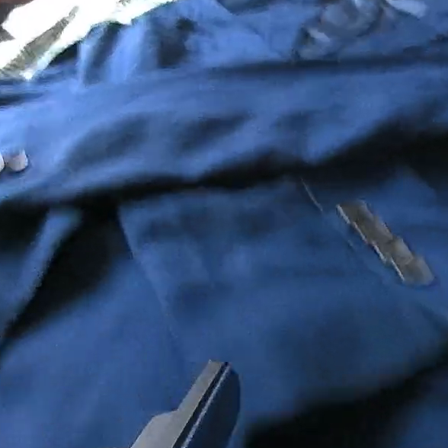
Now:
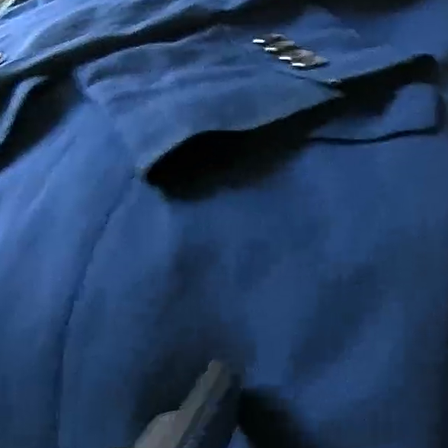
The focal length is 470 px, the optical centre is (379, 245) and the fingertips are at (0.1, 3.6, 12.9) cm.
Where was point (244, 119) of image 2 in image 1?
[349, 372]
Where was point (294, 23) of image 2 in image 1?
[384, 189]
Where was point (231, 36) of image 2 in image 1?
[311, 201]
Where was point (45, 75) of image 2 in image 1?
[83, 209]
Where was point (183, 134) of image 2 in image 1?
[283, 392]
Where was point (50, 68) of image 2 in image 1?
[89, 203]
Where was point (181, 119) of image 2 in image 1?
[274, 359]
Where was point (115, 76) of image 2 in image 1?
[172, 239]
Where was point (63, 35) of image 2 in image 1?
[106, 151]
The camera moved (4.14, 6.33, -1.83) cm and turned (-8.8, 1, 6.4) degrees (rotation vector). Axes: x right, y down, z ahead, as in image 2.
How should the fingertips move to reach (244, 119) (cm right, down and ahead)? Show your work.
Match in image 1: (349, 372)
Lens distortion: large, but it mostly cancels out here
Corrected for the turn = (349, 372) rotated by (8.8, -1, -6.4) degrees = (352, 300)
Disparity in y = 300 − 119 = 181 px
Pixels from centre = 300 − 245 = 55 px
Depth = (focal length × move down − pixels from centre × move ahead) / disparity = (470 × 6.33 − 55 × (-1.83)) / 181 = (2975.1 − (-100.65)) / 181 = 3075.75 / 181 = 17.0 cm
Right of the camera ≈ -5.2 cm
Down from the camera ≈ -4.8 cm
Offset = (right, down, depth) − fingertips = (-5.2, -4.8, 17.0) − (0.1, 3.6, 12.9) = (-5.3, -8.4, 4.1) cm
Between the fingers? no
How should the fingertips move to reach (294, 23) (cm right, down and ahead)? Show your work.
Match in image 1: (384, 189)
Lens distortion: too large to triangulate
Estimated depth ≈ 23.6 cm
Right of the camera ≈ -4.7 cm
Down from the camera ≈ -12.3 cm
Offset = (right, down, depth) − fingertips = (-4.7, -12.3, 23.6) − (0.1, 3.6, 12.9) = (-4.8, -15.9, 10.7) cm
Between the fingers? no
